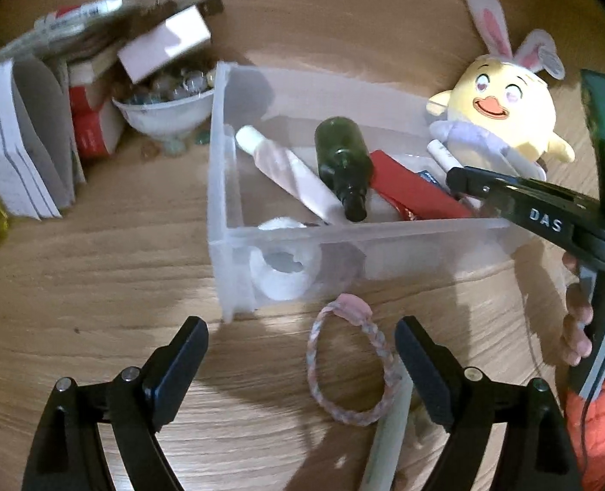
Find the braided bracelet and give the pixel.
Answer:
(352, 366)

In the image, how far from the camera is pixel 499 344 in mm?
160

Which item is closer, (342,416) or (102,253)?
(342,416)

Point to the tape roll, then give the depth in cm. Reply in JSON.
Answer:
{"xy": [283, 267], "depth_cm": 9.8}

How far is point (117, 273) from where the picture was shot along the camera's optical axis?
0.440ft

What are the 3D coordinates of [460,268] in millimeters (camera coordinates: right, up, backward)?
(123, -17, -180)

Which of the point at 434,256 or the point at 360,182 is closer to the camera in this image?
the point at 434,256

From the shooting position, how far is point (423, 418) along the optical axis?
0.121 metres

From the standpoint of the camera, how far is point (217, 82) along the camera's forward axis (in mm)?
133

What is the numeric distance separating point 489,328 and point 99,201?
1.065ft

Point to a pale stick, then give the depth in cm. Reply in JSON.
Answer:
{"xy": [383, 452], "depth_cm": 9.6}

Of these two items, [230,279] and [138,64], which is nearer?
[230,279]

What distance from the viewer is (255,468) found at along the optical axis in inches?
3.68

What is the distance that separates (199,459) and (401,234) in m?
0.139

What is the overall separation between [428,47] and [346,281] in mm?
329

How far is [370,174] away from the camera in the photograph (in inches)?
7.28

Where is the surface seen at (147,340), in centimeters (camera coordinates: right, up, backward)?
(-8.4, -5.1, -11.9)

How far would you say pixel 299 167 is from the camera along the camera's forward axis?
0.628ft

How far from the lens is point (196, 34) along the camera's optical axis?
142 millimetres

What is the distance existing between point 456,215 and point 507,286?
0.097 meters
